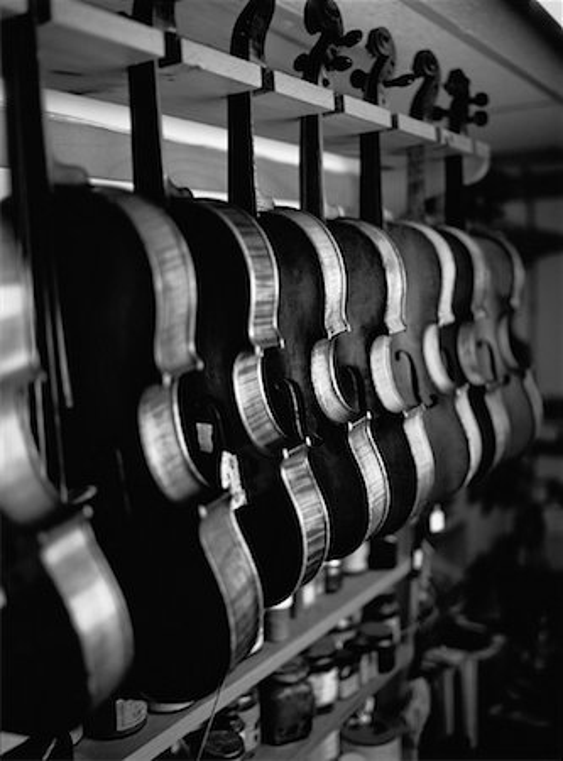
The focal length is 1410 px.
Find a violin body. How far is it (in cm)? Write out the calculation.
Position in the image: (134, 442)
Edges: (98, 193), (200, 695)
Size in pixels = sqrt((200 - 98)^2 + (695 - 193)^2) = 512 px
Actual size: about 39.6 cm
Distance from the camera = focal length * actual size / size in pixels = 1410 * 39.6 / 512 = 109.1 cm
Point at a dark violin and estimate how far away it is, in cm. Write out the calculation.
Position in the image: (379, 320)
Edges: (369, 36), (399, 526)
Size in pixels = sqrt((399 - 369)^2 + (526 - 36)^2) = 491 px
Actual size: about 49.2 cm
Distance from the camera = focal length * actual size / size in pixels = 1410 * 49.2 / 491 = 141.3 cm
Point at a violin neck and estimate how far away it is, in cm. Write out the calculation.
Position in the image: (146, 131)
Edges: (141, 63), (153, 200)
Size in pixels = sqrt((153 - 141)^2 + (200 - 63)^2) = 138 px
Actual size: about 11.4 cm
Distance from the camera = focal length * actual size / size in pixels = 1410 * 11.4 / 138 = 116.5 cm
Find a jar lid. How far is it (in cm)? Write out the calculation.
Position in the image: (371, 733)
Edges: (340, 734), (399, 731)
Size in pixels = sqrt((399 - 340)^2 + (734 - 731)^2) = 59 px
Actual size: about 7.9 cm
Distance from the camera = focal length * actual size / size in pixels = 1410 * 7.9 / 59 = 188.8 cm
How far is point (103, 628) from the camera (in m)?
1.024
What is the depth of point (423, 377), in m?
1.550
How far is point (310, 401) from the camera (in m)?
1.316
